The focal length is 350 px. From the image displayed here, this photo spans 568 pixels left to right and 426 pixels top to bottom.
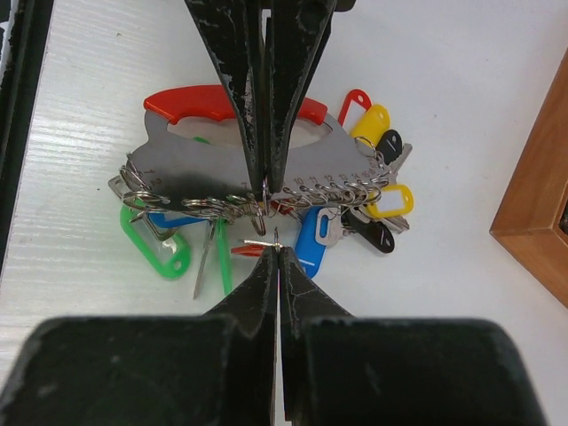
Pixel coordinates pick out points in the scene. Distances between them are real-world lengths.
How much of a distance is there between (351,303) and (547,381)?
8.14 inches

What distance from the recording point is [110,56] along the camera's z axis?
7.51 inches

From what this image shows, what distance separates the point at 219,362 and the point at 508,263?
32.6cm

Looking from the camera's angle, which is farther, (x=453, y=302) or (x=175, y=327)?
(x=453, y=302)

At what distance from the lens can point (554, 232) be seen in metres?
0.243

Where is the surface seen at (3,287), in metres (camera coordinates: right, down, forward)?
(-0.132, 0.034, 0.162)

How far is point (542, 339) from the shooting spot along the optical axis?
0.973 ft

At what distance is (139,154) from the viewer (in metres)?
0.151

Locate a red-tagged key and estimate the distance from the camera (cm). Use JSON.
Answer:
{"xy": [251, 251], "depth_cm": 19.2}

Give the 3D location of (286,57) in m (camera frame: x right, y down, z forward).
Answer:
(0.001, -0.048, 0.105)

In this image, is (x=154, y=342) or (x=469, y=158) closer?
(x=154, y=342)

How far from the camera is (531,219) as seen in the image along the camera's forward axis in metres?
0.260

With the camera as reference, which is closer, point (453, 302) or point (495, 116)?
point (453, 302)

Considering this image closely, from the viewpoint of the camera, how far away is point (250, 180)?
0.148 m

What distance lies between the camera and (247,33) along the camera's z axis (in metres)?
0.100

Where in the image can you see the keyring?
(197,103)

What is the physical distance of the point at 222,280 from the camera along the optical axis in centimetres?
20.0

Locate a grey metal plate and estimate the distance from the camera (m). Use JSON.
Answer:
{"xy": [195, 164], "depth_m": 0.159}

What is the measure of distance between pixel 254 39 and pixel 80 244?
0.137 metres

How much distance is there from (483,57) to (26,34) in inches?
13.44
